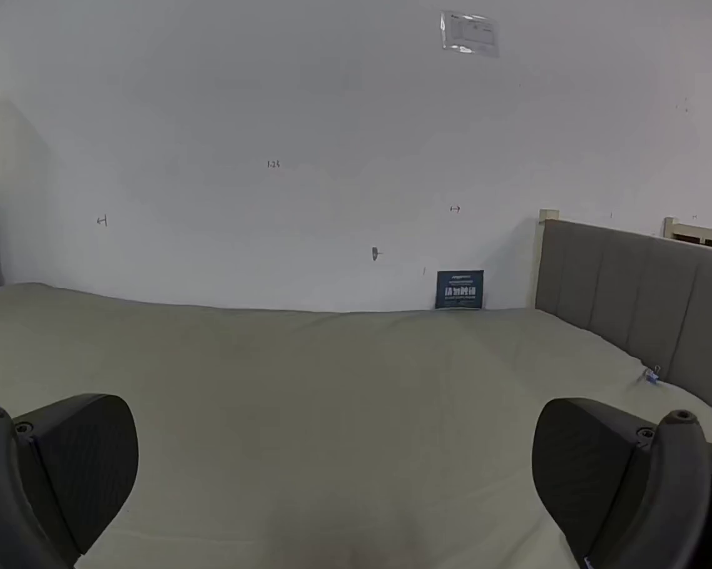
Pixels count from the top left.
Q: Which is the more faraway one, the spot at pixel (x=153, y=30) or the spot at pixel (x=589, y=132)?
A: the spot at pixel (x=589, y=132)
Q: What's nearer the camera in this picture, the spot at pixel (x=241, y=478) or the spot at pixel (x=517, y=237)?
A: the spot at pixel (x=241, y=478)
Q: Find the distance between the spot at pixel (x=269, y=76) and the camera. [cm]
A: 99.8 centimetres
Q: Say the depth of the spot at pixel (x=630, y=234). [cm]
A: 73.5 centimetres
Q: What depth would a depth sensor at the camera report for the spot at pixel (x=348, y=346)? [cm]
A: 88.8 centimetres
